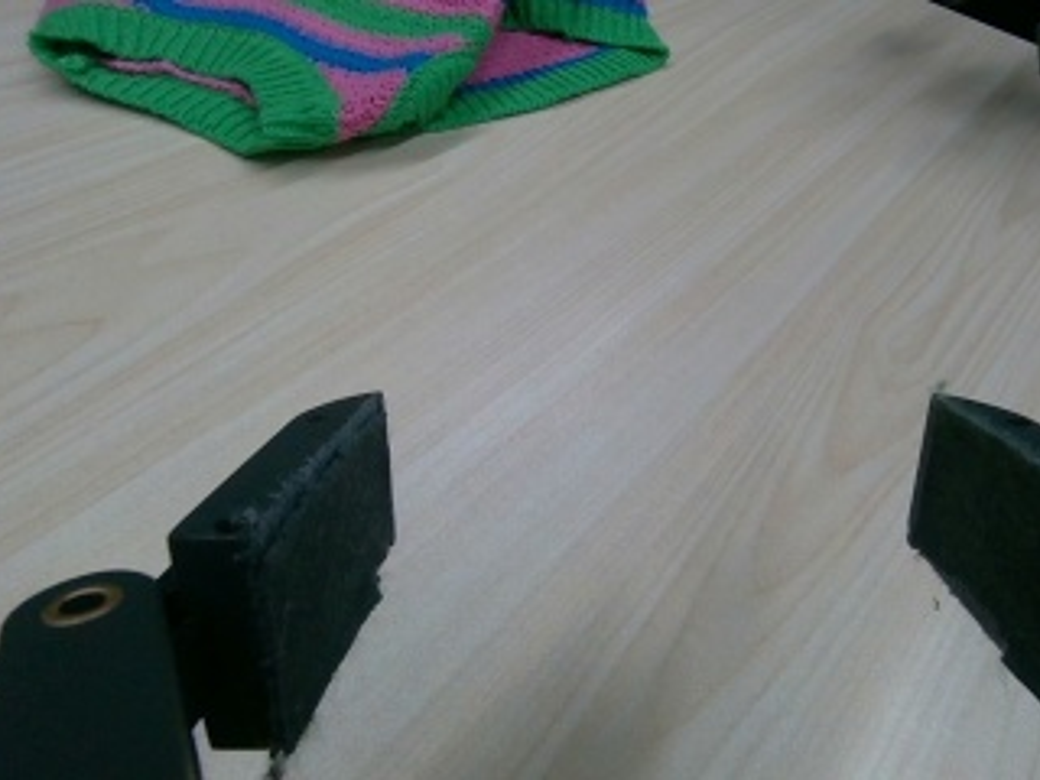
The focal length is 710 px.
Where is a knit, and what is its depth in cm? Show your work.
Location: (274, 73)
Opposite edges: (69, 78), (622, 78)
Size in pixels = 622 - 69 = 553 px
Real size: about 19.9 cm
Depth = focal length * real size / size in pixels = 710 * 19.9 / 553 = 25.5 cm
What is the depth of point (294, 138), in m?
0.223
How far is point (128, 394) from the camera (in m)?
0.168
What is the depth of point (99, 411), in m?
0.164
